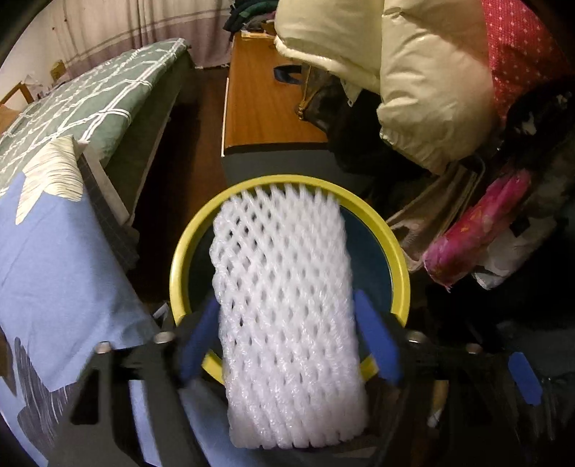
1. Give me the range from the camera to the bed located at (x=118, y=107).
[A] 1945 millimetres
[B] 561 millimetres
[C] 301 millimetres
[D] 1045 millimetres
[B]
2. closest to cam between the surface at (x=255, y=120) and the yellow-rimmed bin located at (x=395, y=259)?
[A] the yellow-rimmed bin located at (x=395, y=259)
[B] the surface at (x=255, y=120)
[A]
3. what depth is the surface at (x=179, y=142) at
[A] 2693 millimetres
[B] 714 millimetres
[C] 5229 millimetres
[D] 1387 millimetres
[D]
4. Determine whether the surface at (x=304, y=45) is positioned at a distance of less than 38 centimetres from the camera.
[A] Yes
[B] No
[A]
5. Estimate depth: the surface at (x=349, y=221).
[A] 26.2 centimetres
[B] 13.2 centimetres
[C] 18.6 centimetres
[A]
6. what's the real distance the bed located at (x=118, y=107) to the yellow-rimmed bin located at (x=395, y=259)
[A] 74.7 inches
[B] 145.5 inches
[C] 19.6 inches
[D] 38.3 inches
[D]
